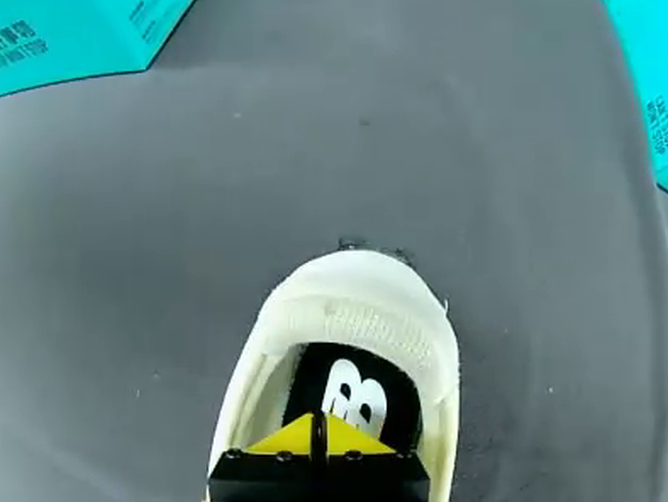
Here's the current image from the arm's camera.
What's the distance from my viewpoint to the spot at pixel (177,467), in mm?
Roughly 164 mm
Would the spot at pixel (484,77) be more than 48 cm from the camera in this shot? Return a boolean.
False
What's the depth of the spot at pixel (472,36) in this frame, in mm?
Roughly 220 mm
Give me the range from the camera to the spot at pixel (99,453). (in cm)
Roughly 16.5 cm
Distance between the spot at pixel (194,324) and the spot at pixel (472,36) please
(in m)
Roughly 0.276 m
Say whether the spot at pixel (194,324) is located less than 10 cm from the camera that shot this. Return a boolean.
False
